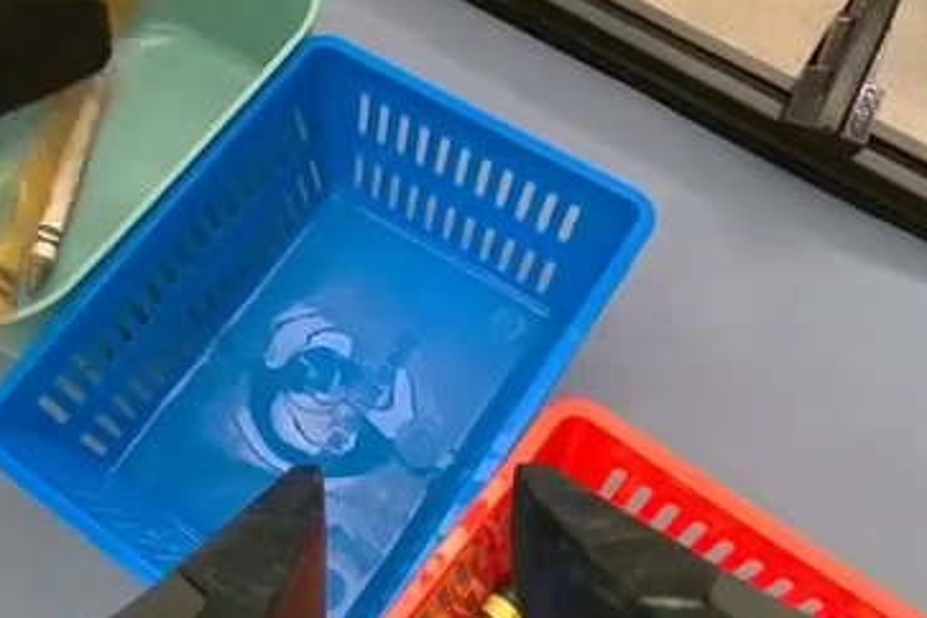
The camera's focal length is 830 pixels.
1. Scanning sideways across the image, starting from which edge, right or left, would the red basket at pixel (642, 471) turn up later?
left
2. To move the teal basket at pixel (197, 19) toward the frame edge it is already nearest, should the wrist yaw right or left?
right
